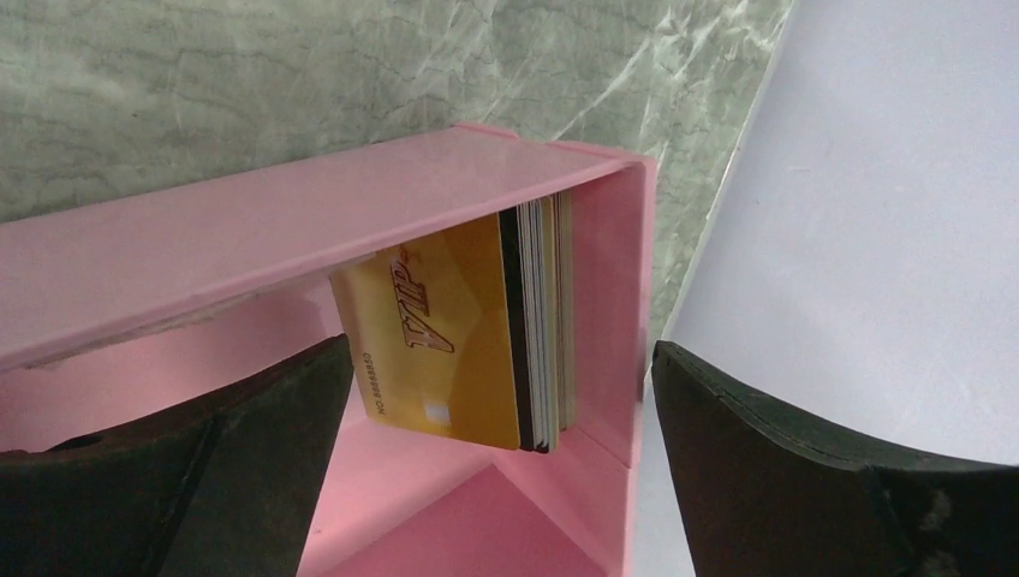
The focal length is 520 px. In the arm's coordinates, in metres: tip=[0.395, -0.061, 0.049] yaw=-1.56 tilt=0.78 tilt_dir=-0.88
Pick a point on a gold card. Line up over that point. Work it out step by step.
Gold card: pixel (433, 349)
Spot straight below the gripper: (498, 351)
Error right in the image ≈ -0.017 m
Error up in the image ≈ 0.003 m
Image right, in the arm's axes = (cos(yaw), sin(yaw)) = (cos(-1.56), sin(-1.56)) = (0.011, -1.000)
Image up, in the arm's axes = (-sin(yaw), cos(yaw)) = (1.000, 0.011)
Move = error right × image right + error up × image up = -0.017 × (0.011, -1.000) + 0.003 × (1.000, 0.011) = (0.003, 0.017) m
New position = tip + move = (0.395, -0.061) + (0.003, 0.017) = (0.398, -0.044) m
Length of the move = √(0.003² + 0.017²) = 0.017 m
Already lined up (within 0.02 m)? 0.017 < 0.02, so yes
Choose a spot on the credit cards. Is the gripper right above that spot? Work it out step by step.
Credit cards: pixel (535, 325)
Spot straight below the gripper: (498, 351)
Error right in the image ≈ 0.001 m
Error up in the image ≈ 0.014 m
Image right, in the arm's axes = (cos(yaw), sin(yaw)) = (cos(-1.56), sin(-1.56)) = (0.011, -1.000)
Image up, in the arm's axes = (-sin(yaw), cos(yaw)) = (1.000, 0.011)
Move = error right × image right + error up × image up = 0.001 × (0.011, -1.000) + 0.014 × (1.000, 0.011) = (0.014, -0.001) m
New position = tip + move = (0.395, -0.061) + (0.014, -0.001) = (0.409, -0.062) m
Length of the move = √(0.014² + (-0.001)²) = 0.014 m
Lined up (within 0.02 m)? 0.014 < 0.02, so yes
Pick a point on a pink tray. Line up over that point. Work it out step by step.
Pink tray: pixel (240, 247)
Spot straight below the gripper: (498, 351)
Error right in the image ≈ -0.060 m
Error up in the image ≈ 0.047 m
Image right, in the arm's axes = (cos(yaw), sin(yaw)) = (cos(-1.56), sin(-1.56)) = (0.011, -1.000)
Image up, in the arm's axes = (-sin(yaw), cos(yaw)) = (1.000, 0.011)
Move = error right × image right + error up × image up = -0.060 × (0.011, -1.000) + 0.047 × (1.000, 0.011) = (0.046, 0.061) m
New position = tip + move = (0.395, -0.061) + (0.046, 0.061) = (0.441, 0.000) m
Length of the move = √(0.046² + 0.061²) = 0.076 m
Already lined up (within 0.02 m)? 0.076 ≥ 0.02, so no
